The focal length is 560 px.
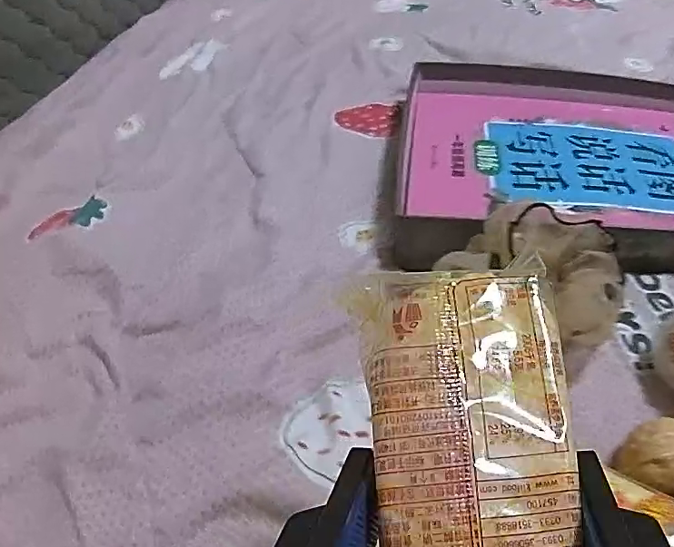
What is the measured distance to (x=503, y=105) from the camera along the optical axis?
459 mm

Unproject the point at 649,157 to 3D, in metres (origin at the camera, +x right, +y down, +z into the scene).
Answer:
(0.242, -0.098, 0.390)

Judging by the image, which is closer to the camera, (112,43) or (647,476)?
(647,476)

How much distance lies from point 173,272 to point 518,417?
0.259 m

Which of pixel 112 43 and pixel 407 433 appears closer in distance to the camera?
pixel 407 433

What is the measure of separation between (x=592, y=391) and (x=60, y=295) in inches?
11.84

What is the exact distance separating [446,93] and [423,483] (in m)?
0.437

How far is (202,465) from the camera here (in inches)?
8.85

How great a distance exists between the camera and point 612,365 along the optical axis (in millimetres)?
249

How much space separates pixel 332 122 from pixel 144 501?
331mm

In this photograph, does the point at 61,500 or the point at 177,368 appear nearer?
the point at 61,500

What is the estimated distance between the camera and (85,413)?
0.823 ft

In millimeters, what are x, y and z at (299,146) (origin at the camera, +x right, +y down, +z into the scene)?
(-31, -97, 424)

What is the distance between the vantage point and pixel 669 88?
433 mm

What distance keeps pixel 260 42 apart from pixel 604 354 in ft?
1.665

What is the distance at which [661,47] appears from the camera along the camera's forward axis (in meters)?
0.550

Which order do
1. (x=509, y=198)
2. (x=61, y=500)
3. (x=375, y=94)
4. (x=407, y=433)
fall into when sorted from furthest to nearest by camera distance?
(x=375, y=94), (x=509, y=198), (x=61, y=500), (x=407, y=433)

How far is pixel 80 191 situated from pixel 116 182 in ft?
0.100

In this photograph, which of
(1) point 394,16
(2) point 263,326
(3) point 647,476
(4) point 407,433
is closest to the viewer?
(4) point 407,433

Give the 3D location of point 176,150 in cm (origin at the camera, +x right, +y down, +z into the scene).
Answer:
(-13.2, -9.9, 43.4)

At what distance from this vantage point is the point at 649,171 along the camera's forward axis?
37.4cm

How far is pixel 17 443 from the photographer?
0.239 m

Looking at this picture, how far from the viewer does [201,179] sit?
398mm
